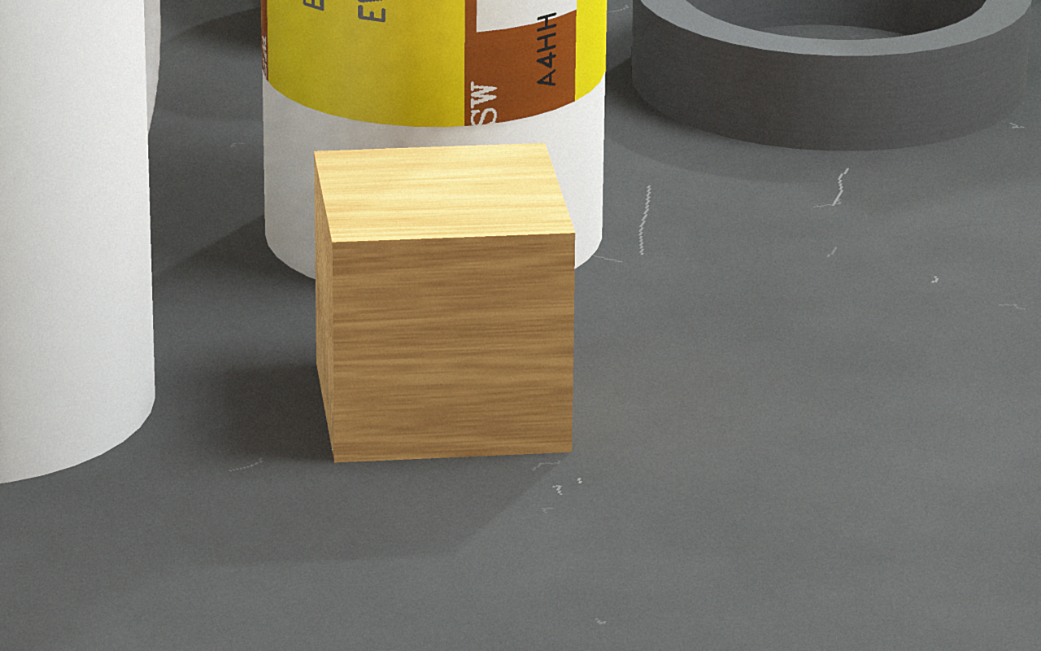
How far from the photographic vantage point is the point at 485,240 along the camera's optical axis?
2.731 ft

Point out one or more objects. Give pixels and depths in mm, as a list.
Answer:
- block (443, 302): 837 mm

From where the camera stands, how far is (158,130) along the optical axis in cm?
101.2

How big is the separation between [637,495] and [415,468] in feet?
0.148

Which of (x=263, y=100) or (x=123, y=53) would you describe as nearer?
(x=123, y=53)

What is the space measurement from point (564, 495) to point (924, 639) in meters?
0.088

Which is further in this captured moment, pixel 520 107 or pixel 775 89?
pixel 775 89

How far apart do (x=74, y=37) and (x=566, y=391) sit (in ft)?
0.401

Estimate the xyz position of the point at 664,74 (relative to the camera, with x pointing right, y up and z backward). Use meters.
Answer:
(0.035, 0.060, -1.021)

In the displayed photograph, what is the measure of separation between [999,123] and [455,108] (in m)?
0.174

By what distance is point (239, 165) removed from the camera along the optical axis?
3.255 feet

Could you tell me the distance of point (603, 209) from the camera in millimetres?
970

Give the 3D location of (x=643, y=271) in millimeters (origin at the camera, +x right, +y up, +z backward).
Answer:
(27, 12, -938)

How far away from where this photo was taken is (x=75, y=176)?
0.823 meters

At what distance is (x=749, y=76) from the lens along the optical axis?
100.2cm

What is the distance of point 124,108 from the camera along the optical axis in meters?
0.832

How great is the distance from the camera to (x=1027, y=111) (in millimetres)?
1028

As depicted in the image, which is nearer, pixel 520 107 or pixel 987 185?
pixel 520 107
